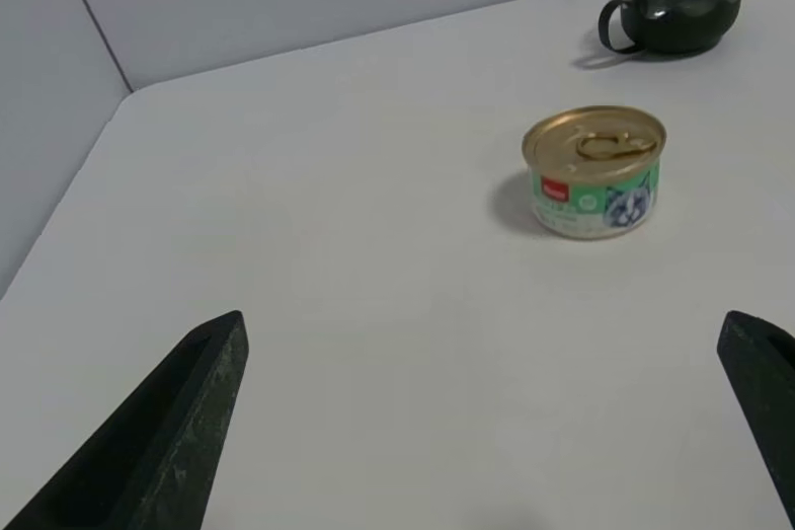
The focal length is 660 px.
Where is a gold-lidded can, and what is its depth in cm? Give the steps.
Position in the image: (589, 149)
Opposite edges: (530, 172), (658, 172)
Apparent span = 658 - 530 = 128 px
Real span ≈ 5.9 cm
Depth = focal length · real span / apparent span = 660 · 5.9 / 128 = 30.4 cm
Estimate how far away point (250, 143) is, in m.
0.465
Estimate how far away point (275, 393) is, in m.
0.290
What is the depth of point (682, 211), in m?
0.321
